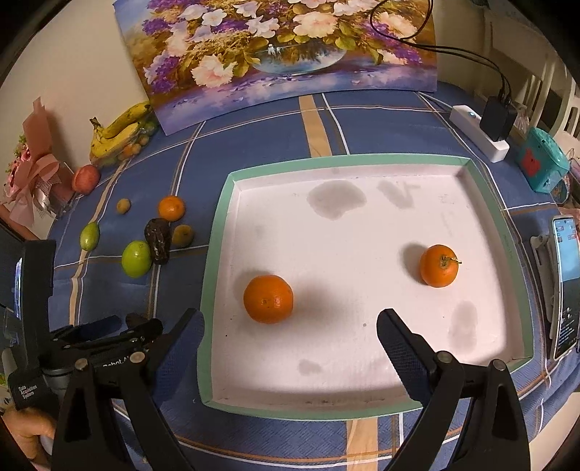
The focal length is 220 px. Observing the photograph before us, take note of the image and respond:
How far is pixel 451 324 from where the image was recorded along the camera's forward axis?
146 mm

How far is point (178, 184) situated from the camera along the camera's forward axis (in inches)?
11.38

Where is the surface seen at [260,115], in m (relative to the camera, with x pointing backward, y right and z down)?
(-0.330, -0.049, -0.229)

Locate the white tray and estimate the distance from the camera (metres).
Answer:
(218, 232), 0.207 metres

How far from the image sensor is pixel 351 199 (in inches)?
8.65

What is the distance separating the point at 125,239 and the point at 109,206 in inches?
5.26

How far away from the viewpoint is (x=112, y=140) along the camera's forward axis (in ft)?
1.136

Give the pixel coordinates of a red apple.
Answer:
(86, 178)

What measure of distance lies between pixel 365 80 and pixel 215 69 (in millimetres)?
280

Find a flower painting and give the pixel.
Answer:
(283, 51)

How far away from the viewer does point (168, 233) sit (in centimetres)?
23.3

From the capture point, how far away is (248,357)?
17.1cm

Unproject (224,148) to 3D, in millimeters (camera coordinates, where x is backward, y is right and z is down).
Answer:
(-301, -98, -151)

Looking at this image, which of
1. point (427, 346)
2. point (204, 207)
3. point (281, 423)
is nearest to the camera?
point (427, 346)

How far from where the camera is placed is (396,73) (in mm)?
287

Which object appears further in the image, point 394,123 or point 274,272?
point 394,123

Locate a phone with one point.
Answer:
(566, 286)

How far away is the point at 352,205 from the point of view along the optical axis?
216 millimetres

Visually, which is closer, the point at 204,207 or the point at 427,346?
the point at 427,346

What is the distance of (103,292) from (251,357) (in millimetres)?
248

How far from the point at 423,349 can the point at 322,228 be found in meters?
0.156

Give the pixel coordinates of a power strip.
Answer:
[480,136]
